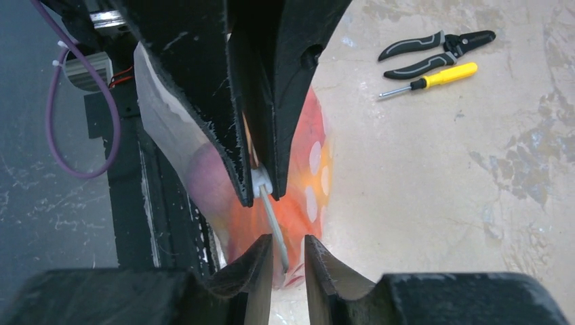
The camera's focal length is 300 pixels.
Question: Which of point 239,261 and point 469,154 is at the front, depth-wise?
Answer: I'd say point 239,261.

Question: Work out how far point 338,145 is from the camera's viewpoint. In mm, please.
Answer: That's 405mm.

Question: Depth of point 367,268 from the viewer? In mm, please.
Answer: Roughly 375mm.

